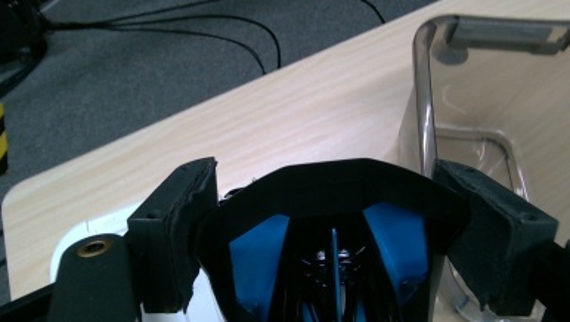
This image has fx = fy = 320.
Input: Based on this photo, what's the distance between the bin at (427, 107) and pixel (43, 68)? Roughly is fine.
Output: roughly 1.61 metres
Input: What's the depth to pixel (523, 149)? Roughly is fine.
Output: roughly 0.34 metres
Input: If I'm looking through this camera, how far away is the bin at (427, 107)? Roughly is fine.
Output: roughly 0.22 metres
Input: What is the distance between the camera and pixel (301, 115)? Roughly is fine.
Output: roughly 0.38 metres
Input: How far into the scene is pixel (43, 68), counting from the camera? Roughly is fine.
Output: roughly 1.35 metres
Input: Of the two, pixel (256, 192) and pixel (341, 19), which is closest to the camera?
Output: pixel (256, 192)
